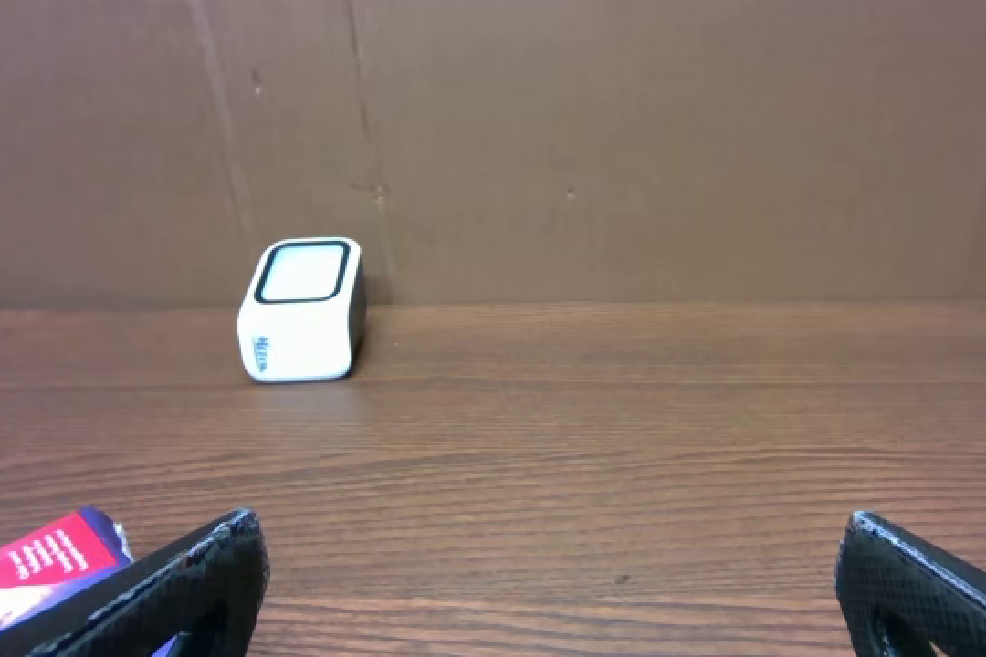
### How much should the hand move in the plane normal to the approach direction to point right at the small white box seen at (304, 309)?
The alignment correction needed for the small white box seen at (304, 309) in the end effector's frame is 20.3 cm left and 11.7 cm down.

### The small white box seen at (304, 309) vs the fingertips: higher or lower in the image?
In the image, the small white box seen at (304, 309) appears higher than the fingertips.

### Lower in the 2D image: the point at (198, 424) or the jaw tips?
In the 2D image, the jaw tips appear lower than the point at (198, 424).

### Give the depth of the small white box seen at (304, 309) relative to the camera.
From the viewpoint of this photo, the small white box seen at (304, 309) is 48.4 cm away.

